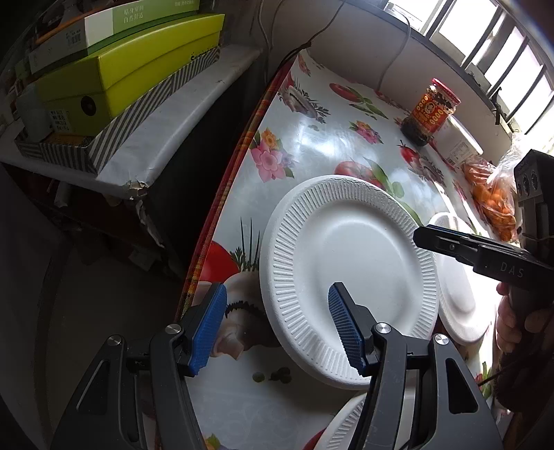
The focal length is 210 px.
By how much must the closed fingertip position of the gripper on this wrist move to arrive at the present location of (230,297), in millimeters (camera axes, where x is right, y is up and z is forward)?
(-28, -6, -3)

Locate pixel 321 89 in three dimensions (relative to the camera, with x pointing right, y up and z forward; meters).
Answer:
(0.079, 0.244, 0.297)

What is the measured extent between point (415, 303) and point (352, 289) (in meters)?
0.072

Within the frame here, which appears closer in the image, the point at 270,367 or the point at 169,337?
the point at 169,337

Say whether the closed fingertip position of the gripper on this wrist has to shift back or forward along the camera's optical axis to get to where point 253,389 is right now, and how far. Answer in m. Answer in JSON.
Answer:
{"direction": "back", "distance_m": 0.023}

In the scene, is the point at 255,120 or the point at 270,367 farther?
the point at 255,120

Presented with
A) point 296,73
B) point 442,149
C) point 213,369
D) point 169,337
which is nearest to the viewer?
point 169,337

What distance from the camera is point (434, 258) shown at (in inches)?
7.33

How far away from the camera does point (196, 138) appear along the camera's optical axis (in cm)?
25.7

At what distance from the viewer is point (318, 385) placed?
0.386 feet

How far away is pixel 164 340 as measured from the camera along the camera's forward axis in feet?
0.219

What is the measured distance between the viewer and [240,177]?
0.150 metres

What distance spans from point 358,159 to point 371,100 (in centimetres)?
25.3

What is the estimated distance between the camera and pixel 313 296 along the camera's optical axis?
136 mm

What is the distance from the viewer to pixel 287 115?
0.214m

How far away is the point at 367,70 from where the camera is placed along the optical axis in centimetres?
37.5

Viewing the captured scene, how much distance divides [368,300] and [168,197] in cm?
25.8

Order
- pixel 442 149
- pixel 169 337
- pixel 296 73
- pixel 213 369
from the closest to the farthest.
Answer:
1. pixel 169 337
2. pixel 213 369
3. pixel 296 73
4. pixel 442 149

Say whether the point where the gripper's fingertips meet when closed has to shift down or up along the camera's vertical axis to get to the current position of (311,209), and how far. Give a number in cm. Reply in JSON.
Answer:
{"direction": "up", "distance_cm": 5.2}

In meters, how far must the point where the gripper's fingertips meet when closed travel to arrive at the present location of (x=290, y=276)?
0.012

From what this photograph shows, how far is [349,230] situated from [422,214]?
0.132 meters

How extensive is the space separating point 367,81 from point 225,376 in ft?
1.995

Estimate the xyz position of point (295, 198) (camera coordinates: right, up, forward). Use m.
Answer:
(0.014, 0.024, 0.151)

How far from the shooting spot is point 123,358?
0.178 feet

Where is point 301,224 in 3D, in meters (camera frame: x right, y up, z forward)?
(0.018, 0.006, 0.150)

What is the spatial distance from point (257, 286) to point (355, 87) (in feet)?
1.509

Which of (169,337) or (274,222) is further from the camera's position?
(274,222)
